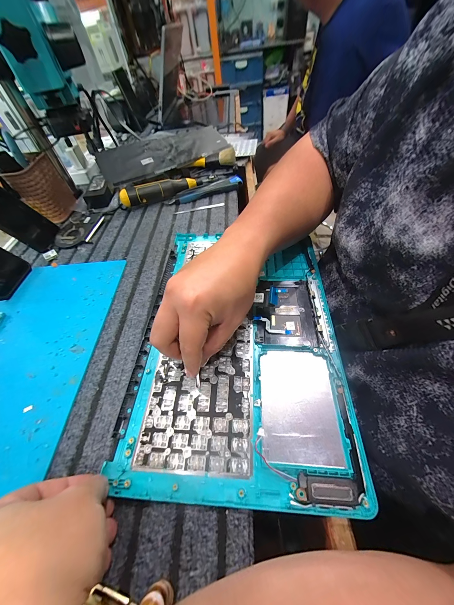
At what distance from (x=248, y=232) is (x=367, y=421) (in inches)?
8.77

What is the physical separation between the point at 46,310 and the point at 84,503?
0.297m

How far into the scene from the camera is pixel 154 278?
1.197 feet

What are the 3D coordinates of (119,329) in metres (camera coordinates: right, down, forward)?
(-0.144, 0.036, 0.313)

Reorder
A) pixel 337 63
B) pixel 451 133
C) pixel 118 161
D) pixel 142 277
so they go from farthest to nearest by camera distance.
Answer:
pixel 337 63, pixel 118 161, pixel 142 277, pixel 451 133

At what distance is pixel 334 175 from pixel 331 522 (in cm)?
37.3

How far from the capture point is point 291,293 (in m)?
0.321

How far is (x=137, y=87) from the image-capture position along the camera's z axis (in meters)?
0.908

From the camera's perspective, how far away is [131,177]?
53.9 cm

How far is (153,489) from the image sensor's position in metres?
0.199

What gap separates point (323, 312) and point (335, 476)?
6.81 inches

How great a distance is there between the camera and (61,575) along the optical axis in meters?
0.099

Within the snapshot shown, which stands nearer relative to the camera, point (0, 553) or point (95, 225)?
point (0, 553)

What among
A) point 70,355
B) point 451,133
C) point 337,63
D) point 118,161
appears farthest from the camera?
point 337,63

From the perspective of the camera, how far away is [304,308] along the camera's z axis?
0.993 ft

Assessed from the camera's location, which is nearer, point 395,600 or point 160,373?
point 395,600

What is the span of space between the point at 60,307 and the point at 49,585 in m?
0.319

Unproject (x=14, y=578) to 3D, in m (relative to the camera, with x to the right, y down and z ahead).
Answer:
(-0.087, 0.113, 0.095)

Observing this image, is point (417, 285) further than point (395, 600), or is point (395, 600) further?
point (417, 285)

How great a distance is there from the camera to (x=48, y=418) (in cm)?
24.5

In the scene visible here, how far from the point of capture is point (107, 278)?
371 mm

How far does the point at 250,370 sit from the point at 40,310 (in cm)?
32.1

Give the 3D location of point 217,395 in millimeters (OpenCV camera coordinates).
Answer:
(-10, 98, 242)
